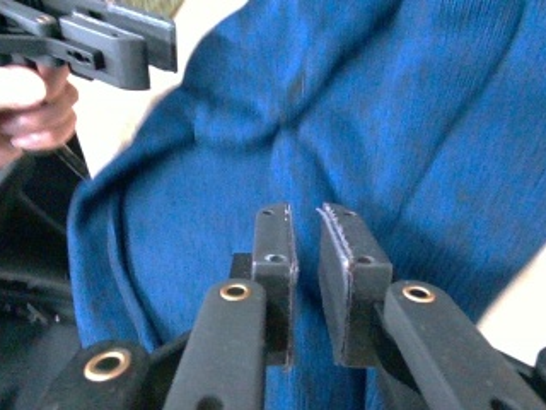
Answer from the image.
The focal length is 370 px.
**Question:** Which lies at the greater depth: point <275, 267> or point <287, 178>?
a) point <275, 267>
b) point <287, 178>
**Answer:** b

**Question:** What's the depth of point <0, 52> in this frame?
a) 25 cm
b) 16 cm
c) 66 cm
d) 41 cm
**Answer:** b

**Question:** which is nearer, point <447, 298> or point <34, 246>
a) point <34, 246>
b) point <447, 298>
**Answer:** b

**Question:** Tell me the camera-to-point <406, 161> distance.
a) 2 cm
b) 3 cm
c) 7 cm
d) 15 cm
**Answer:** d

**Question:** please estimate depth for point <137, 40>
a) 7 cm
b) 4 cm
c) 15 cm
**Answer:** c

